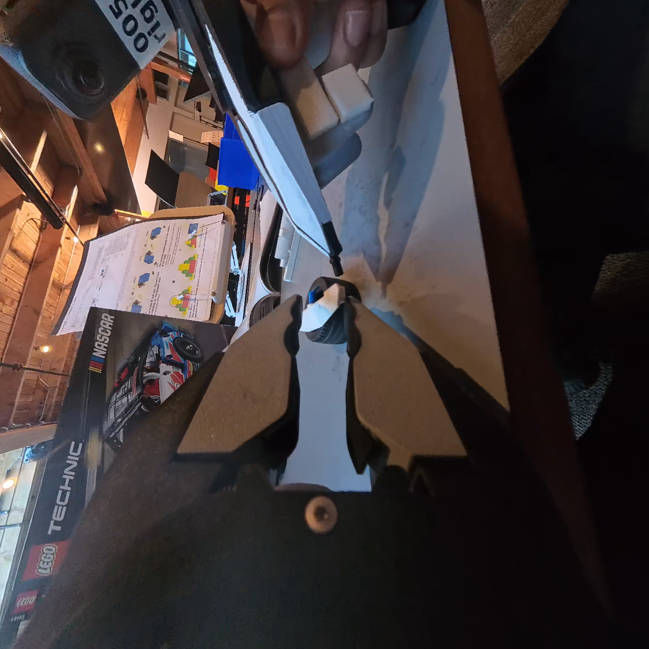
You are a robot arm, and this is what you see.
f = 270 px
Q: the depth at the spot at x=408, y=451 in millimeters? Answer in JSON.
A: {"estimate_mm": 64}
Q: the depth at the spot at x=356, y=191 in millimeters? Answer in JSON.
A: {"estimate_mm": 193}
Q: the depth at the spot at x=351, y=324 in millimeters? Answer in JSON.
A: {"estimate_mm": 120}
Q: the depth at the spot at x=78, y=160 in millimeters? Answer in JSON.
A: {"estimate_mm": 4791}
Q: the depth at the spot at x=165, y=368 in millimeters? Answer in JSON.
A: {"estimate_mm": 475}
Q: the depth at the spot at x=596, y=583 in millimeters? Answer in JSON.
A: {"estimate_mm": 74}
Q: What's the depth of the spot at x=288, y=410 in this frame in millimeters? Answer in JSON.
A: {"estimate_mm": 74}
